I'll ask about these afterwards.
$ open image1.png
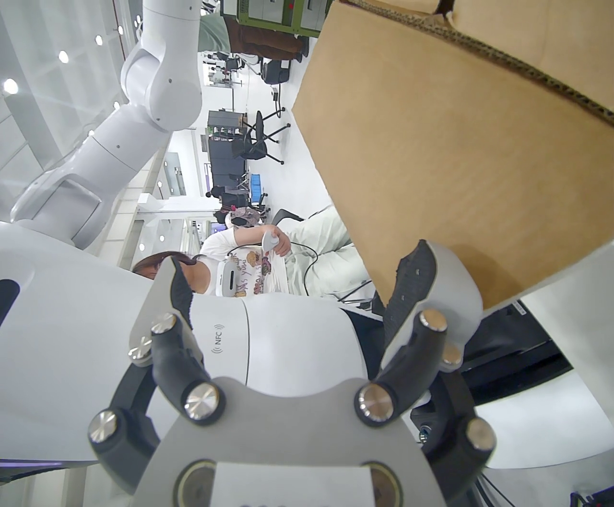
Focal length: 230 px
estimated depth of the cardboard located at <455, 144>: 10.9 cm
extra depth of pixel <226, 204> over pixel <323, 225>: 348.0 cm
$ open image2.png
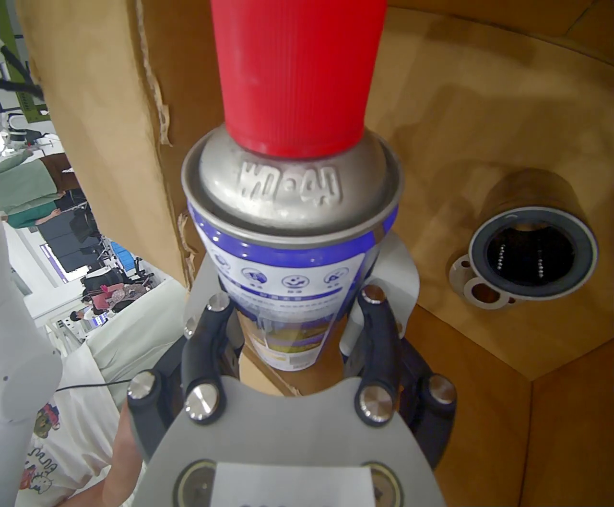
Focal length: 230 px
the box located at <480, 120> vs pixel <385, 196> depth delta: 7.0 cm
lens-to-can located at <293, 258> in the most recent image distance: 6.0 cm
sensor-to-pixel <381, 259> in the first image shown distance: 15.4 cm
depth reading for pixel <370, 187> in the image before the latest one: 16.6 cm
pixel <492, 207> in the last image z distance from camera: 15.3 cm
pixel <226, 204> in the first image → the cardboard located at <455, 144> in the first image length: 460.1 cm
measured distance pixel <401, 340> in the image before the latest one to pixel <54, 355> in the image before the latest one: 30.8 cm
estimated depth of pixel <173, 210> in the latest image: 14.5 cm
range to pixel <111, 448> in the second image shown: 46.3 cm
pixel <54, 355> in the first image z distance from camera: 20.2 cm
